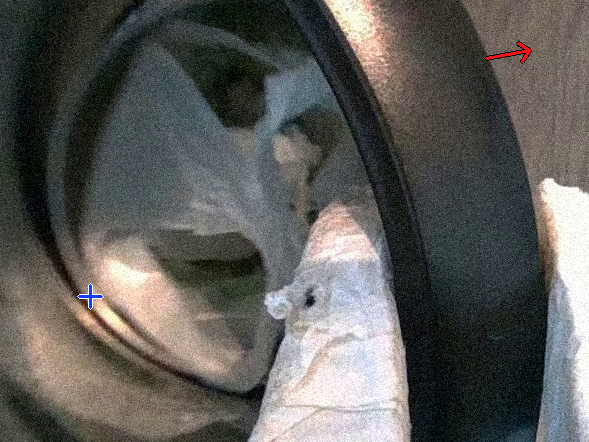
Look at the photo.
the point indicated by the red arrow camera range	25.1in.
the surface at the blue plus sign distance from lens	10.0in.
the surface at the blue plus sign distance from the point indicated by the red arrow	19.9in.
